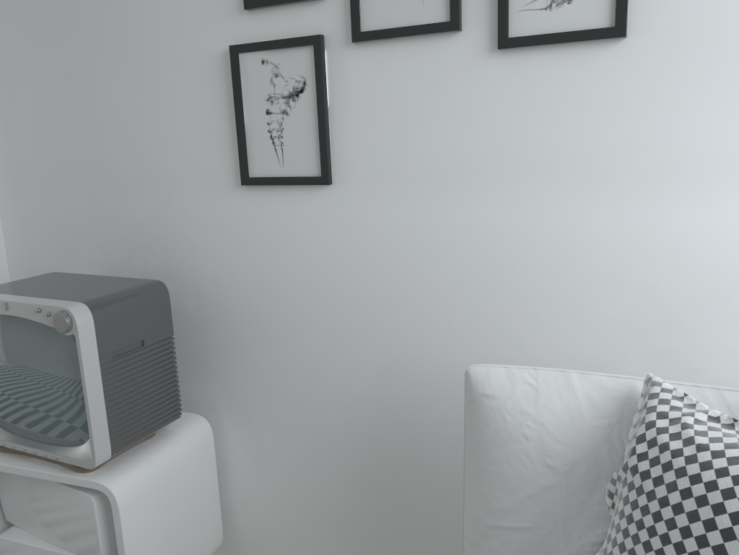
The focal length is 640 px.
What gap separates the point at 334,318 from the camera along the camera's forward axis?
4.79ft

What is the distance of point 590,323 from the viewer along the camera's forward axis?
3.97 feet

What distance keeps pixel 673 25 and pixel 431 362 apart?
771mm

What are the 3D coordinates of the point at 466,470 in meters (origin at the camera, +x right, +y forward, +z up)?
(0.17, 1.11, -0.33)

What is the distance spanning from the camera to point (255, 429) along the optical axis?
5.35ft

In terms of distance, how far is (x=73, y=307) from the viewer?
127 cm

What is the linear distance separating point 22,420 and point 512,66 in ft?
4.19

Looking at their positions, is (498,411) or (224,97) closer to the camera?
(498,411)

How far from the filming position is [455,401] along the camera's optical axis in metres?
1.37

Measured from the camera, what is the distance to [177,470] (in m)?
1.51

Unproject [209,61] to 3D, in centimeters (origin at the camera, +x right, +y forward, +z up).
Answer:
(-37, 146, 49)

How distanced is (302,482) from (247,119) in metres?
0.89

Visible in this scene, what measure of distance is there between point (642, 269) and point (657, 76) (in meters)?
0.33

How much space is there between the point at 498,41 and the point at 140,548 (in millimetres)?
1277

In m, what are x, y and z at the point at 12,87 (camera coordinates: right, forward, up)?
(-0.98, 1.76, 0.52)

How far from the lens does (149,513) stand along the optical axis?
142cm

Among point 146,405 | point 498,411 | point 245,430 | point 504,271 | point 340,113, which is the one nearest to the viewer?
point 498,411

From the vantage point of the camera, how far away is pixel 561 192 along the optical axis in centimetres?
118

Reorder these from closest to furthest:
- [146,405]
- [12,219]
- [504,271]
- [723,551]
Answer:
[723,551], [504,271], [146,405], [12,219]

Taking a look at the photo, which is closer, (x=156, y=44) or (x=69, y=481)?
(x=69, y=481)

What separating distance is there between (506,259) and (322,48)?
22.6 inches

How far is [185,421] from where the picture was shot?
1.61 metres

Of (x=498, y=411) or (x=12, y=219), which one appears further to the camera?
(x=12, y=219)
